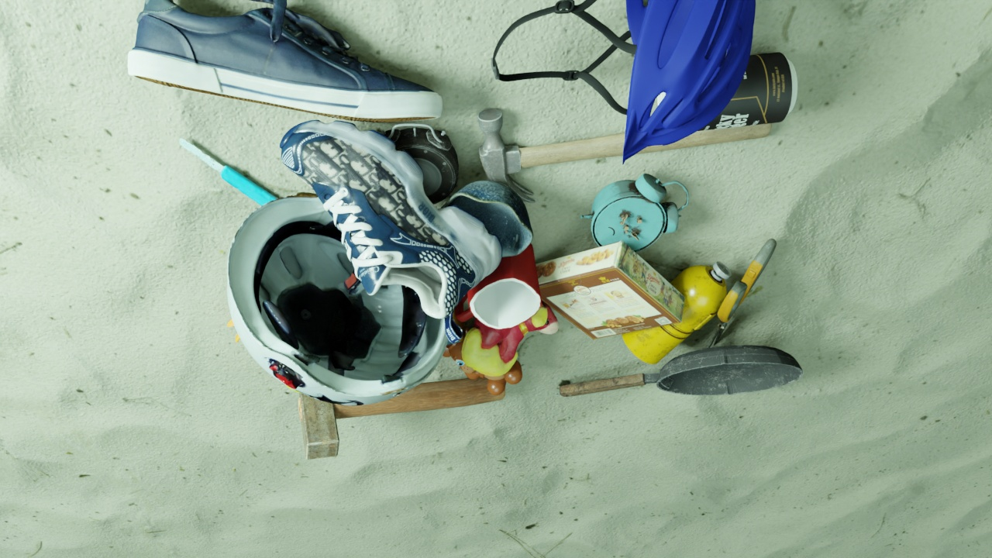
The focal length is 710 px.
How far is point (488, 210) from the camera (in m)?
0.787
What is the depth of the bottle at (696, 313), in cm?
96.0
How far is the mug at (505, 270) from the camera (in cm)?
88.9
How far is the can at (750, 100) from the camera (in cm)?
74.5
